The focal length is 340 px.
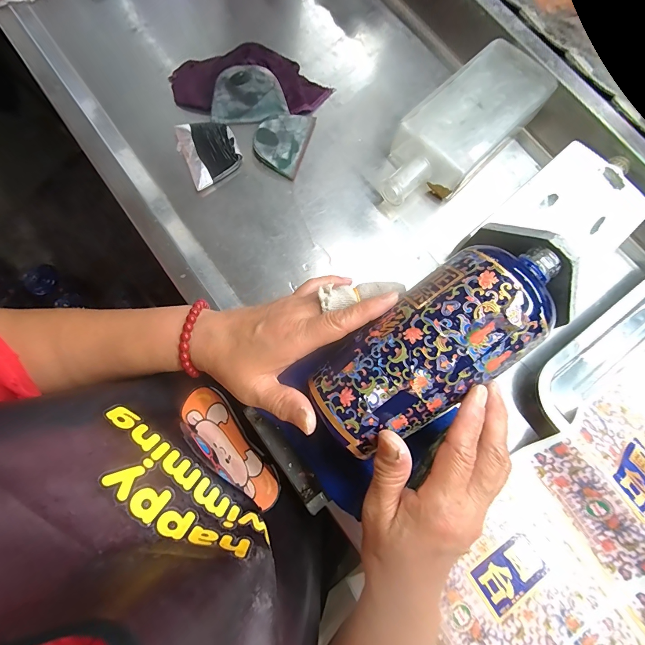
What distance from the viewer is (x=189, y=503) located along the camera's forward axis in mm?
211

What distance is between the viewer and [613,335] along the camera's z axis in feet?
1.123

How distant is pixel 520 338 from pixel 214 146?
0.365 m

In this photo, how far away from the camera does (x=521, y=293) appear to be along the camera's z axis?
20.1 centimetres

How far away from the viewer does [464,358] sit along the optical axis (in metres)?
0.207

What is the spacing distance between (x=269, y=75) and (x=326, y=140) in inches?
3.58

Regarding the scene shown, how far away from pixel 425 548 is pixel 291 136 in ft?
1.318

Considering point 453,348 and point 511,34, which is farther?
point 511,34

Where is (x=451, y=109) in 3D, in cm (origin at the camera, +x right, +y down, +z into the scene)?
(13.5, -22.2, 35.2)

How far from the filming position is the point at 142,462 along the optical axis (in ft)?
0.678

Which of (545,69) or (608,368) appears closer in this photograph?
(608,368)

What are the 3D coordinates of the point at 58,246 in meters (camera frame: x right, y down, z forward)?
(-0.785, -0.225, 1.002)

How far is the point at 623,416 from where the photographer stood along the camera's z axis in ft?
1.070

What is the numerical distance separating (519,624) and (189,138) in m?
0.566

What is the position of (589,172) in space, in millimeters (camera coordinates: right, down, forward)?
(271, -152, 342)

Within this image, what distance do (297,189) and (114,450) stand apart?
0.989 feet

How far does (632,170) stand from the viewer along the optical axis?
369mm

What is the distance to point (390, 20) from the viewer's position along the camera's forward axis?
17.97 inches

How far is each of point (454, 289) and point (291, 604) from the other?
23.2cm

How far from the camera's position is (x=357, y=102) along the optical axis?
41.4 centimetres

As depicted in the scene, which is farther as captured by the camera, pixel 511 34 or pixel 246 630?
pixel 511 34

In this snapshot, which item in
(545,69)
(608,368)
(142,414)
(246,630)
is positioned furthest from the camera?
(545,69)

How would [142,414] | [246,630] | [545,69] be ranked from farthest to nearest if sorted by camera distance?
1. [545,69]
2. [142,414]
3. [246,630]
